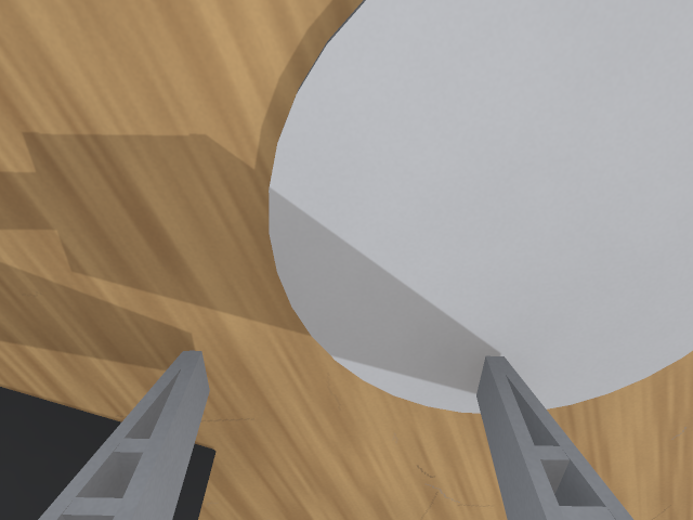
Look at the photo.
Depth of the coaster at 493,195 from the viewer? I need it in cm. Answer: 8.3 centimetres.
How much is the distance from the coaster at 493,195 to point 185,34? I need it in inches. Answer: 2.2 inches.
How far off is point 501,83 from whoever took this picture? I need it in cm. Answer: 7.3 centimetres.
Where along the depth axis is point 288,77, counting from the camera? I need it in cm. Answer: 7.6 centimetres.
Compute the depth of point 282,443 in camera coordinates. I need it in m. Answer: 0.124 metres.
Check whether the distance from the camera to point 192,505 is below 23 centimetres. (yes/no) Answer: Yes.
